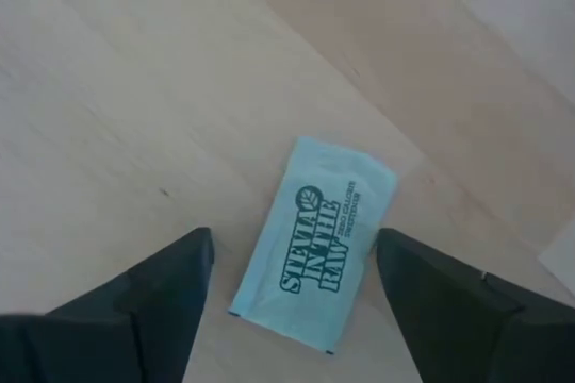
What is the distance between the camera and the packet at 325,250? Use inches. 3.8in
